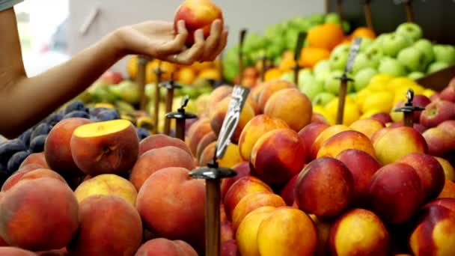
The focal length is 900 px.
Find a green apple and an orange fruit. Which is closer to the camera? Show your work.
Green apple: pixel (409, 31), depth ≈ 192.8 cm
Orange fruit: pixel (325, 36), depth ≈ 224.3 cm
Depths: 192.8 < 224.3
Answer: green apple
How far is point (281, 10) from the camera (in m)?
2.751
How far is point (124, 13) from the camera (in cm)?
273.4
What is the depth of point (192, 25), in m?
1.132
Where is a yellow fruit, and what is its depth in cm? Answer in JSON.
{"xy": [379, 102], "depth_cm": 156.6}
